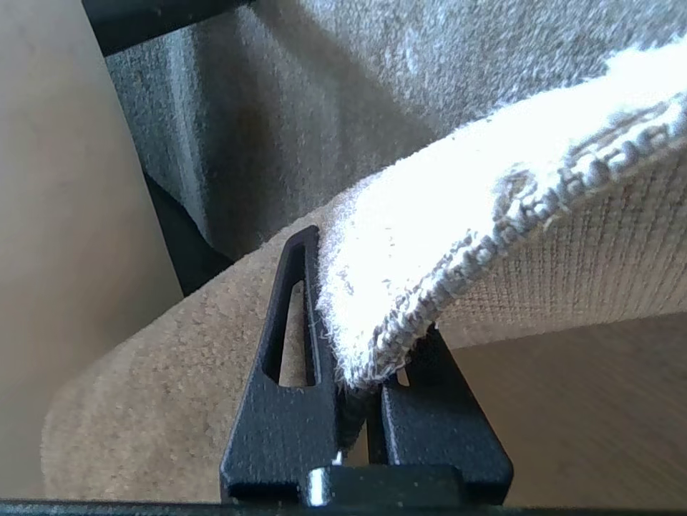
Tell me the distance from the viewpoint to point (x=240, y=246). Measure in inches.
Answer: 22.3
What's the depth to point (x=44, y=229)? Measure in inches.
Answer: 9.0
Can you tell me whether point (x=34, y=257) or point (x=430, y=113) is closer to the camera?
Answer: point (x=34, y=257)
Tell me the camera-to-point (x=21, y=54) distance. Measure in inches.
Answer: 7.7
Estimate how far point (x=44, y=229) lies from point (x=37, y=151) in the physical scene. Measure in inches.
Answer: 1.6
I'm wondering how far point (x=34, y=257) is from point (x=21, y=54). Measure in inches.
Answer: 3.9
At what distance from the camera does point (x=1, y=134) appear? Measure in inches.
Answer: 7.9
